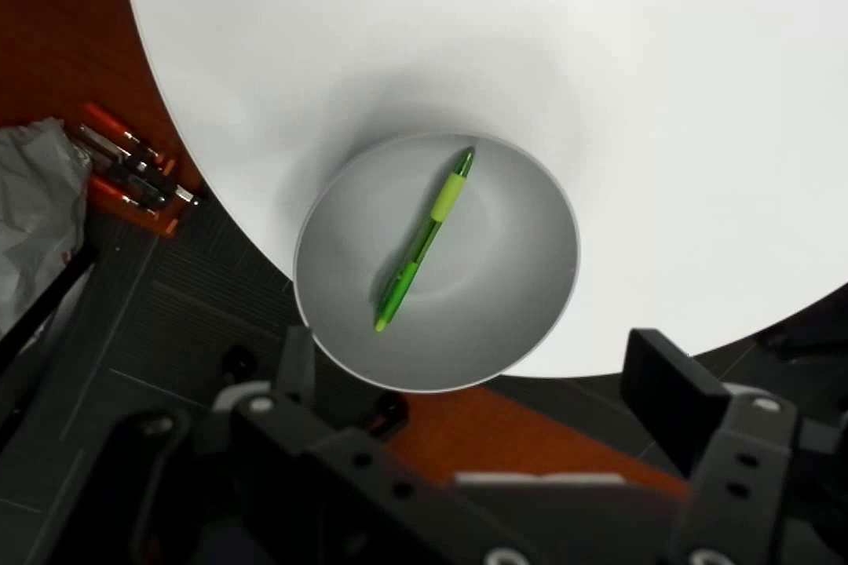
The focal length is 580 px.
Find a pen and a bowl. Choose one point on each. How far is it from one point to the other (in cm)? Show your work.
Pen: pixel (424, 239), depth: about 36.8 cm
Bowl: pixel (504, 307), depth: about 38.9 cm
Difference in the image plane: about 7.2 cm
Depth difference = 38.9 - 36.8 = 2.1 cm
Distance = sqrt(difference in the image plane^2 + depth difference^2) = sqrt(7.2^2 + 2.1^2) = 7.5 cm
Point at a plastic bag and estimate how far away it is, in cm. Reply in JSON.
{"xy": [1, 235], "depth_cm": 86.8}
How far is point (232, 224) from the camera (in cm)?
117.0
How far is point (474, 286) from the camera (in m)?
0.41
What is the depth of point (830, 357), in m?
1.27
